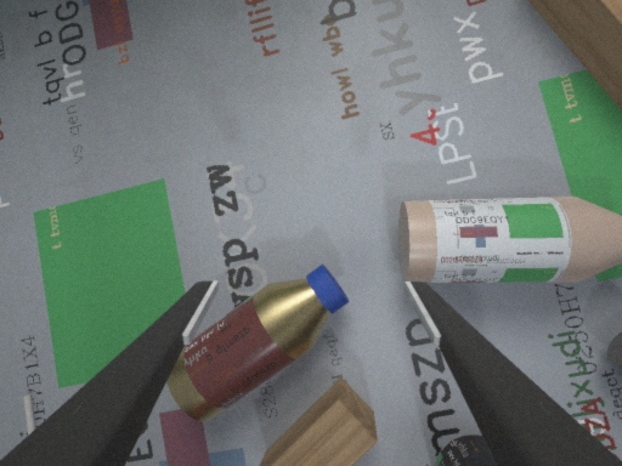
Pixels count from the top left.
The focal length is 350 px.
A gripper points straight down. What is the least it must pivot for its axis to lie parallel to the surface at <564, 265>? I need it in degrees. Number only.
54

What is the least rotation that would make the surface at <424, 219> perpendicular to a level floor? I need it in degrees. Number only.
62

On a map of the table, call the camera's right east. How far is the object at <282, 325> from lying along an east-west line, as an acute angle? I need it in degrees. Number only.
36

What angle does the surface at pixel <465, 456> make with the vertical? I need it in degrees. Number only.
0

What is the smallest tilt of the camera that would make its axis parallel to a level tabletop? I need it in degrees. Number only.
82

